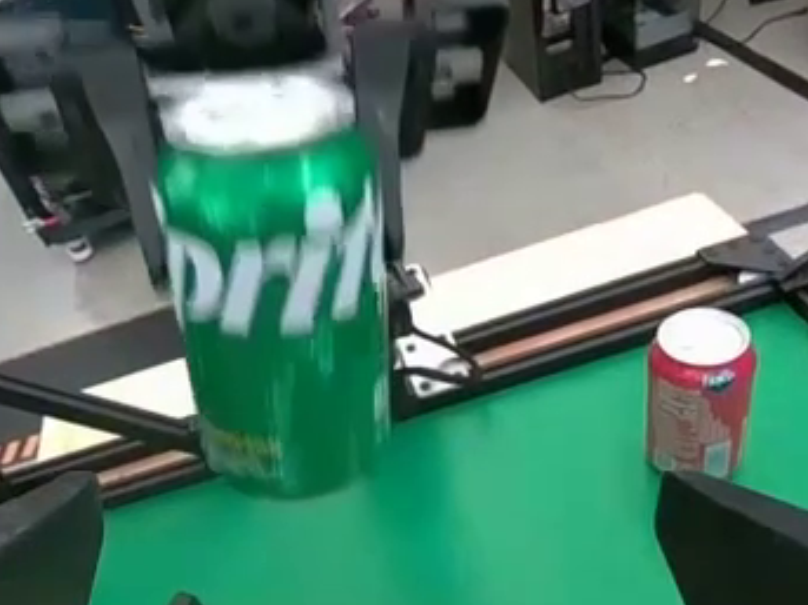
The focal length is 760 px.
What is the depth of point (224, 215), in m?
0.194
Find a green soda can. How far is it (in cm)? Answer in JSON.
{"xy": [269, 205], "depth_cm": 19.1}
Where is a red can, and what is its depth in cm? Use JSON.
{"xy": [705, 363], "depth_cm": 47.7}
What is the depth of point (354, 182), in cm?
19.6
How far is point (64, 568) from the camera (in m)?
0.093
